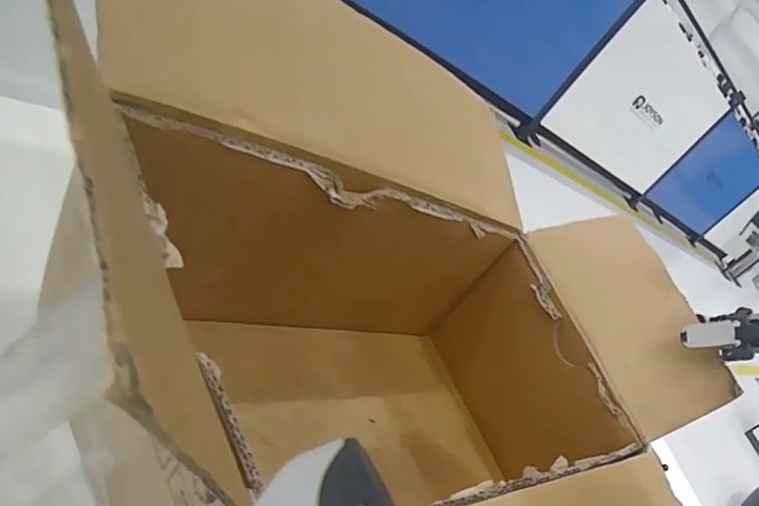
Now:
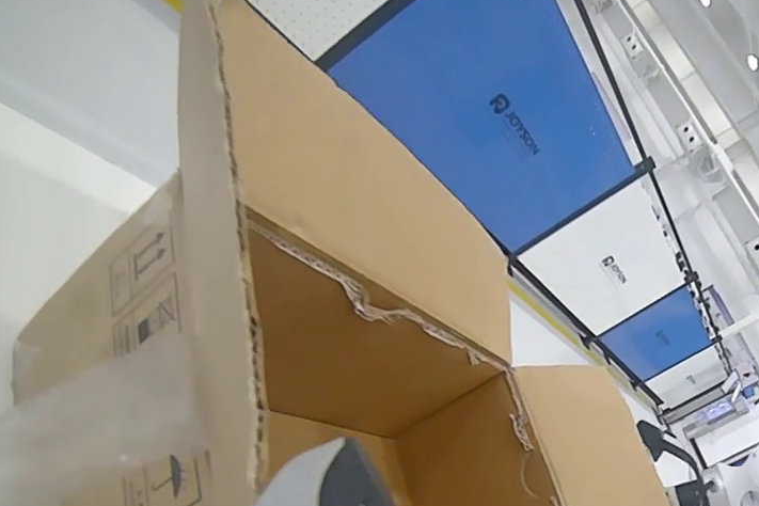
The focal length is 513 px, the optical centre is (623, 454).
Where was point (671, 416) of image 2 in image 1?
[738, 268]
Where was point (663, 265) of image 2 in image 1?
[703, 92]
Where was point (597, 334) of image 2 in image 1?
[642, 192]
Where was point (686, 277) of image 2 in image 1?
[731, 100]
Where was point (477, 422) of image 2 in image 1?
[502, 301]
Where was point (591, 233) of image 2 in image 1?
[615, 72]
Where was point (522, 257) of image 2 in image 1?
[545, 121]
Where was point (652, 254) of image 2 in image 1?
[689, 82]
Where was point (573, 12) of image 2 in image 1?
out of view
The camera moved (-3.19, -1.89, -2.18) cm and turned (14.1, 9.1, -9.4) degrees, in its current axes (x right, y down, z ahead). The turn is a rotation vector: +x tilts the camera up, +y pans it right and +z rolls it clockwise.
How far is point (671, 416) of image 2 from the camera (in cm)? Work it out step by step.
In image 1: (738, 268)
Lens distortion: small
Corrected for the turn = (738, 268) rotated by (-14.1, -9.1, 9.4) degrees = (668, 417)
Disparity in x = 668 - 671 = -3 px, too small to triangulate
Depth: about 638.4 cm
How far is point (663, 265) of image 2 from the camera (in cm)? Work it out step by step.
In image 1: (703, 92)
Lens distortion: too large to triangulate
Depth: about 386.0 cm
